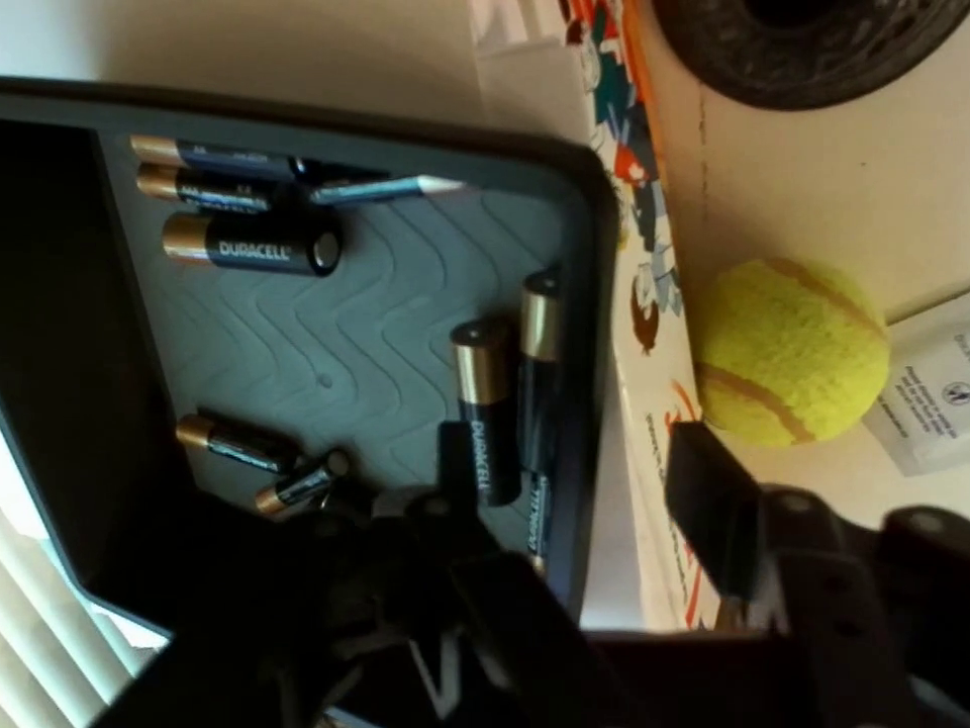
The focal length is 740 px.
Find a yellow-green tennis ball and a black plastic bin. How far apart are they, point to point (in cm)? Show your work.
Yellow-green tennis ball: pixel (787, 322), depth: about 22.0 cm
Black plastic bin: pixel (114, 340), depth: about 22.7 cm
Difference across the image: about 20.3 cm
Depth difference = 22.7 - 22.0 = 0.7 cm
Total distance = sqrt(difference across the image^2 + depth difference^2) = sqrt(20.3^2 + 0.7^2) = 20.3 cm
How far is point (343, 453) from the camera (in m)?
0.221
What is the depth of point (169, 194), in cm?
18.6
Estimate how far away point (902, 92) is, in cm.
22.0
